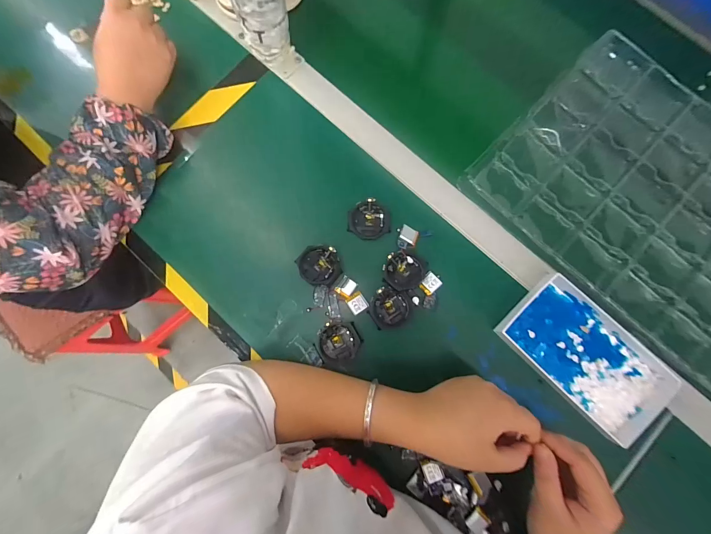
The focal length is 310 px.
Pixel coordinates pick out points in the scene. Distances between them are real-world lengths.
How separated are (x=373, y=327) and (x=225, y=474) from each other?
0.215 meters

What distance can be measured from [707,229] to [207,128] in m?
0.673

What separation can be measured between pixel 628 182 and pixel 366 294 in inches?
14.67

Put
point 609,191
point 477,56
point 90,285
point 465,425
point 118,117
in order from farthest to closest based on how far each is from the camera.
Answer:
point 477,56 > point 90,285 > point 609,191 > point 118,117 > point 465,425

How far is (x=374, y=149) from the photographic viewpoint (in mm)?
418

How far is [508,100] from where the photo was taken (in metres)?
0.603

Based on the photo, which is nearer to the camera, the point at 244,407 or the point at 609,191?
the point at 244,407

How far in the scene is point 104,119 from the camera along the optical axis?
353 mm

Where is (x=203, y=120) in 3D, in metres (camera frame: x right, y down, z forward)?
(-0.207, -0.199, 0.425)

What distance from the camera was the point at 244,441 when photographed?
244mm

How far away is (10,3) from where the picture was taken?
23.38 inches

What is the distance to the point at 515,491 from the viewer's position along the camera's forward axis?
0.342m

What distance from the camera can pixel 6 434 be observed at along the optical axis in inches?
41.81

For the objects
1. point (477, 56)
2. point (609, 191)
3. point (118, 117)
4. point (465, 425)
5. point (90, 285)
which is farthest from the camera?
point (477, 56)

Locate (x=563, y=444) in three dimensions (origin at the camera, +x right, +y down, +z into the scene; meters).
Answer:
(0.191, 0.163, 0.287)

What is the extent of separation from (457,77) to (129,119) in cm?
65.3

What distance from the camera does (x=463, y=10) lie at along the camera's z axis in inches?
25.37

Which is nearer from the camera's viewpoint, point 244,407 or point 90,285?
point 244,407

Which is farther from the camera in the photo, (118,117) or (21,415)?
(21,415)

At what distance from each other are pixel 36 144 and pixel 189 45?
0.284m

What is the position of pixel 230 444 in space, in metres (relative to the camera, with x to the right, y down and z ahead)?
(-0.092, 0.131, 0.230)

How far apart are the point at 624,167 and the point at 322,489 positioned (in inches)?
20.22

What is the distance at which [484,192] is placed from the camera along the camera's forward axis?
40.0cm
